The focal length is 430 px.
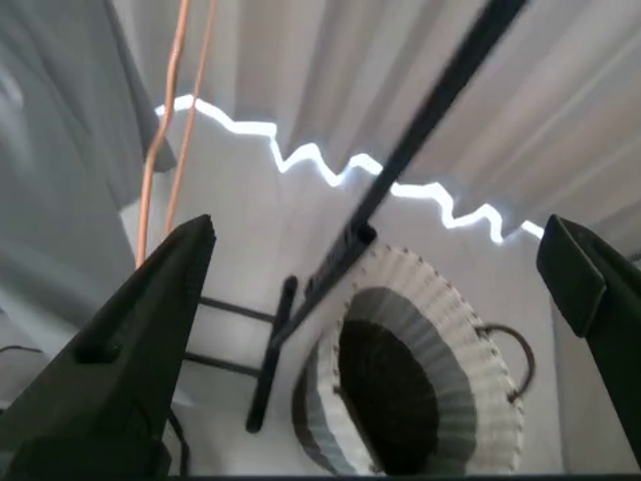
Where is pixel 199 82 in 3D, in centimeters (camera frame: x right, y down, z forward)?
(-34.9, -46.3, 127.5)

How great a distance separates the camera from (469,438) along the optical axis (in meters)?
0.881

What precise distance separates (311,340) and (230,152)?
62.9 centimetres

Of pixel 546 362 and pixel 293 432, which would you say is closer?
pixel 293 432

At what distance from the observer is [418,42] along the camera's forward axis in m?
1.004

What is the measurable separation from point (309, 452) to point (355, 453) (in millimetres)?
353

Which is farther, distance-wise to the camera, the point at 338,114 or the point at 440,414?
the point at 338,114

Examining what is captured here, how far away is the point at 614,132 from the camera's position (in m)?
1.072

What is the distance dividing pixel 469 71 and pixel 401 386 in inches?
35.75

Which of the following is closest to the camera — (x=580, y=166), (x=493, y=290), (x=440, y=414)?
(x=440, y=414)

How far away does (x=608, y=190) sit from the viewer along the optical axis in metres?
1.284

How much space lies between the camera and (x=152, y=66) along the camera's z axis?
1.232 meters

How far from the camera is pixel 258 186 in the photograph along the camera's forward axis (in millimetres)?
1344

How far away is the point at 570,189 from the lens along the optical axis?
1308mm

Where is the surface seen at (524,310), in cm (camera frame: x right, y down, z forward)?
(69.6, 23.8, 142.1)

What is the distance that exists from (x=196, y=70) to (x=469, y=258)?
3.440 feet

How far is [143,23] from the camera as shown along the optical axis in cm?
111.2

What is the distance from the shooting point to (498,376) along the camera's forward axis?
0.815 metres

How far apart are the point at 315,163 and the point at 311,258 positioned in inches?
13.14

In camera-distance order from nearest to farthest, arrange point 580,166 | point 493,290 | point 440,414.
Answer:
point 440,414
point 580,166
point 493,290

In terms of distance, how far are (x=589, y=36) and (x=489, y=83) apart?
237 millimetres

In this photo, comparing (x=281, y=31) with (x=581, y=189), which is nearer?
(x=281, y=31)

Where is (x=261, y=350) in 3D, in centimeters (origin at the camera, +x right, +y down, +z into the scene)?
(-15.2, 28.9, 114.5)
